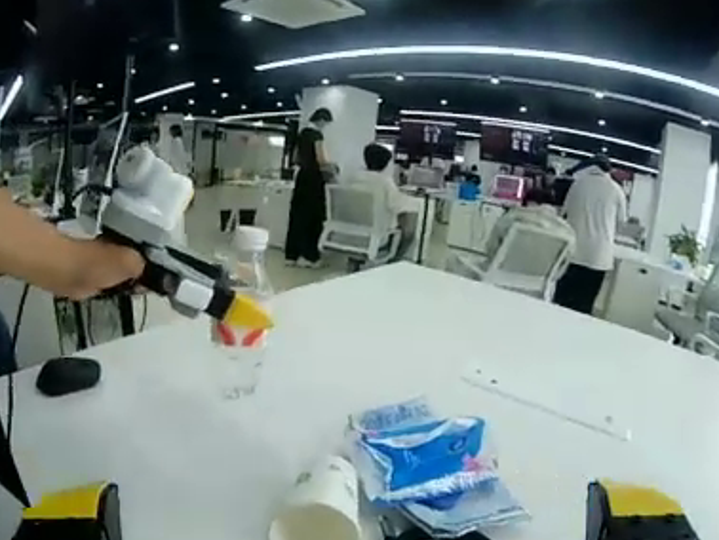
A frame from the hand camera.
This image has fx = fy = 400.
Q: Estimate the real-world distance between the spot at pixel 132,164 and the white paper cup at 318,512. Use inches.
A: 12.2 inches
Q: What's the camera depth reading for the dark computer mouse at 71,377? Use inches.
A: 16.4 inches
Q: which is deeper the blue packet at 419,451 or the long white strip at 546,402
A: The long white strip
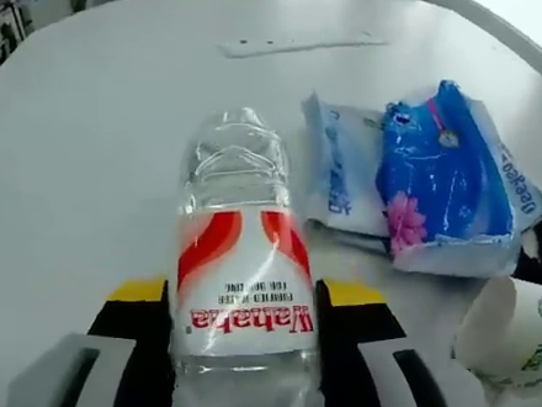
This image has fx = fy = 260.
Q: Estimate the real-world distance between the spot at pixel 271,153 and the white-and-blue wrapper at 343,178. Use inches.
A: 2.2 inches
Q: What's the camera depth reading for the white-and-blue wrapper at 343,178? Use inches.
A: 5.9 inches
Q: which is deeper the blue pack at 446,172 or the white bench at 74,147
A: The white bench
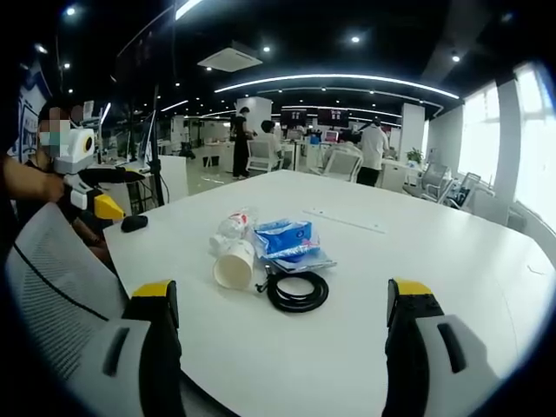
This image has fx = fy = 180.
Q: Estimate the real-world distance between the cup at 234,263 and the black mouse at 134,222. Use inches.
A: 15.9 inches
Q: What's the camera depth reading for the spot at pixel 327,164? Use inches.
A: 81.9 inches
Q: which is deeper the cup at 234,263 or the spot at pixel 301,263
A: The spot at pixel 301,263
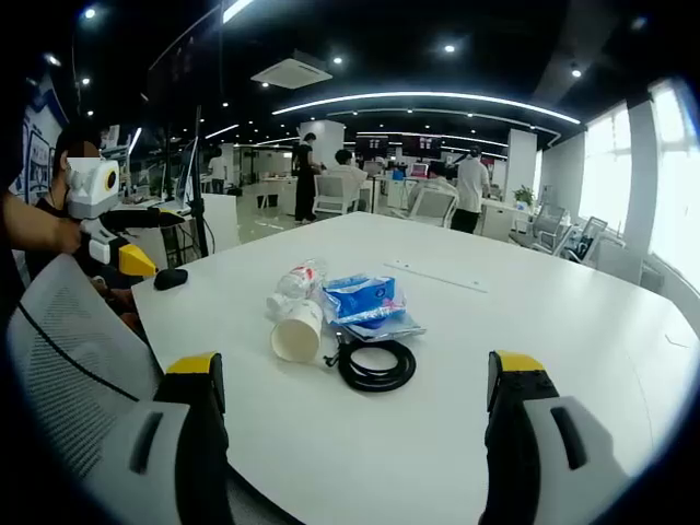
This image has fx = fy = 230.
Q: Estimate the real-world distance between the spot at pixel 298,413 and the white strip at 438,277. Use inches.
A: 18.5 inches
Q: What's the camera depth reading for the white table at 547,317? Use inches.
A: 15.1 inches
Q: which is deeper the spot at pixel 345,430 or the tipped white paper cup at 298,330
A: The tipped white paper cup at 298,330
